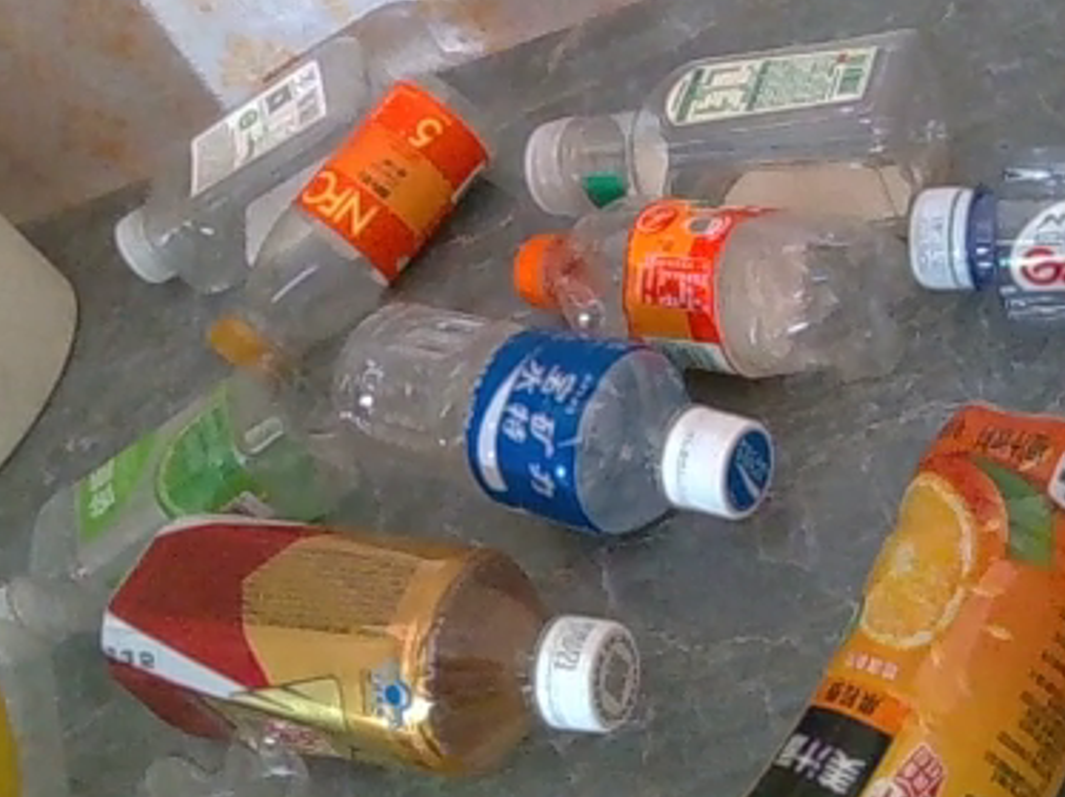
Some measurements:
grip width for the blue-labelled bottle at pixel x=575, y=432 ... 5.7 cm
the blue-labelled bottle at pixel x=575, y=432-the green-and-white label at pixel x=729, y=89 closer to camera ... The blue-labelled bottle
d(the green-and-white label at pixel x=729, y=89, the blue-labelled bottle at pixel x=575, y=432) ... 14.6 cm
